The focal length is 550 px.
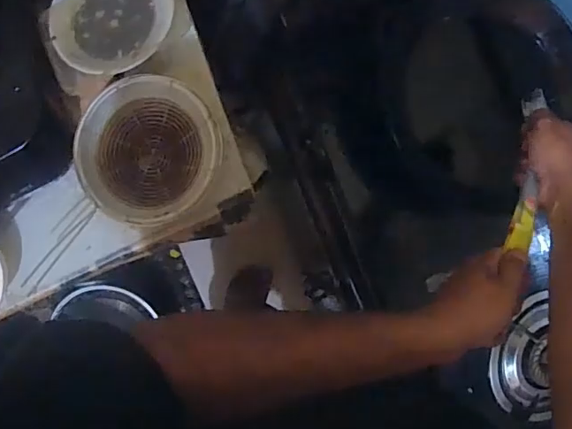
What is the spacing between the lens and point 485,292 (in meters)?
0.407

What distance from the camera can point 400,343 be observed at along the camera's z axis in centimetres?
40.2

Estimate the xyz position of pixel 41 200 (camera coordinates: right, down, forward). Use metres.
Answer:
(-0.316, -0.016, 0.652)

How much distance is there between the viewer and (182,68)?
0.655 meters

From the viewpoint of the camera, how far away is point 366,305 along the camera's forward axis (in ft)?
2.620

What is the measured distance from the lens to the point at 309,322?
0.372 metres

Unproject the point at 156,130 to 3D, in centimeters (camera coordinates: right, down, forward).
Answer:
(-15.2, -9.5, 62.0)

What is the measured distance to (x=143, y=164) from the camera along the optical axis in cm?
62.0

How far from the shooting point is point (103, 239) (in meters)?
0.658

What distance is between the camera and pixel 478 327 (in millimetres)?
409

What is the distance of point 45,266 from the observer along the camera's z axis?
2.114 feet
